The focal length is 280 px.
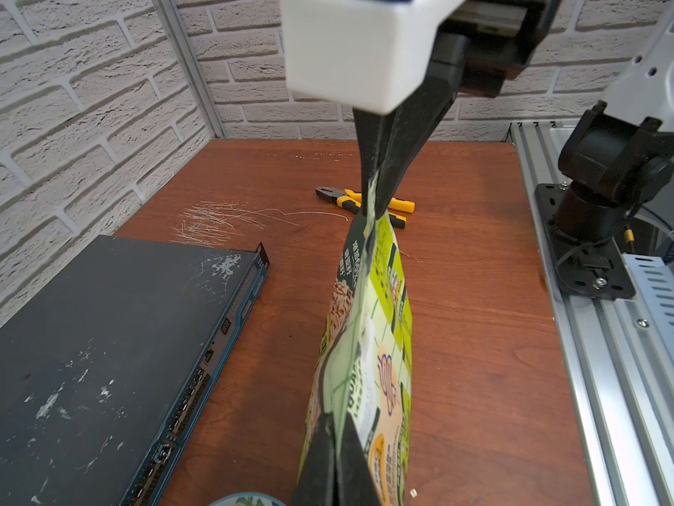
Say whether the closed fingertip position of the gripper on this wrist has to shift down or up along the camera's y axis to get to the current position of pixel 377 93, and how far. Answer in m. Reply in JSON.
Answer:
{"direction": "up", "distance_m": 0.090}

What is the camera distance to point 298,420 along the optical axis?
28.2cm

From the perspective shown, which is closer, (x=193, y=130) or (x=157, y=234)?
(x=157, y=234)

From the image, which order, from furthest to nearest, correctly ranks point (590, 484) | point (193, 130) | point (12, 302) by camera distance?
point (193, 130) > point (12, 302) > point (590, 484)

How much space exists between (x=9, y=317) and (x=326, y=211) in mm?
502

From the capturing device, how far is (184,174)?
66.0 centimetres

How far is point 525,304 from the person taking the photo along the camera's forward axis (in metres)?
0.339

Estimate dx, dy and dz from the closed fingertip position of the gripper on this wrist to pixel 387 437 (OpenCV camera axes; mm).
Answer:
(24, 29, 39)

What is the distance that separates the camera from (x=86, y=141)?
499mm

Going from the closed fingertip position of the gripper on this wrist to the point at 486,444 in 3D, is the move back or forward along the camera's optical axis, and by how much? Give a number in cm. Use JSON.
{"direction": "forward", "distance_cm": 15.8}

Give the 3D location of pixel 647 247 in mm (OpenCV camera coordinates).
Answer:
(411, -7, 374)

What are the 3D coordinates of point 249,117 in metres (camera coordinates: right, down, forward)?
(-0.221, -0.318, 0.723)

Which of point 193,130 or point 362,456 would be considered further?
point 193,130

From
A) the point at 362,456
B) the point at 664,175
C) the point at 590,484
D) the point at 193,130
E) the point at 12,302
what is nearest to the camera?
the point at 362,456

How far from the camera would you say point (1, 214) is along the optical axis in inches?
15.92

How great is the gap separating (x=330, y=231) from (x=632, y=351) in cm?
38.1

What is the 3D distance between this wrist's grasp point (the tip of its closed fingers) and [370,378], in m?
0.022

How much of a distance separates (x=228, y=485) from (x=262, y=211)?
14.92 inches

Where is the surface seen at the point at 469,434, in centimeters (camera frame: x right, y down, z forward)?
(12.3, 15.8, 25.9)

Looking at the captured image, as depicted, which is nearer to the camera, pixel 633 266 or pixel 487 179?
pixel 633 266

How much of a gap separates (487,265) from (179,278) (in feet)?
1.337

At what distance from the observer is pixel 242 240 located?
470 millimetres

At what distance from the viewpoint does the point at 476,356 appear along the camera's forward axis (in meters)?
0.304

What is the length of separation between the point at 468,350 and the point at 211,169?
24.47 inches

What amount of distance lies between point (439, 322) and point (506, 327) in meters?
0.074

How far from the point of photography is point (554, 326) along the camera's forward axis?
1.042 ft

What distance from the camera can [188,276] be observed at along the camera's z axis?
366 millimetres
